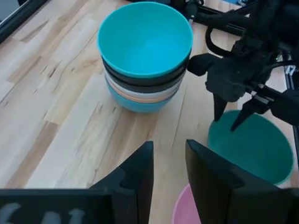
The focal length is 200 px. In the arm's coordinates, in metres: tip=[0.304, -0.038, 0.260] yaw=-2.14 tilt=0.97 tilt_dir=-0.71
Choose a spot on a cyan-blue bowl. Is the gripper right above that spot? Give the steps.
Cyan-blue bowl: pixel (145, 40)
Spot straight below the gripper: (124, 217)
Offset right in the image ≈ 0.006 m
Offset up in the image ≈ 0.270 m
Image right, in the arm's axes = (cos(yaw), sin(yaw)) = (cos(-2.14), sin(-2.14)) = (-0.539, -0.842)
Image up, in the arm's axes = (-sin(yaw), cos(yaw)) = (0.842, -0.539)
Move = offset right * image right + offset up * image up = 0.006 * (-0.539, -0.842) + 0.270 * (0.842, -0.539) = (0.224, -0.151) m
New position = tip + move = (0.304, -0.038) + (0.224, -0.151) = (0.528, -0.189) m
Distance to move = sqrt(0.224^2 + (-0.151)^2) = 0.270 m
Lined up (within 0.02 m)? 0.270 >= 0.02, so no
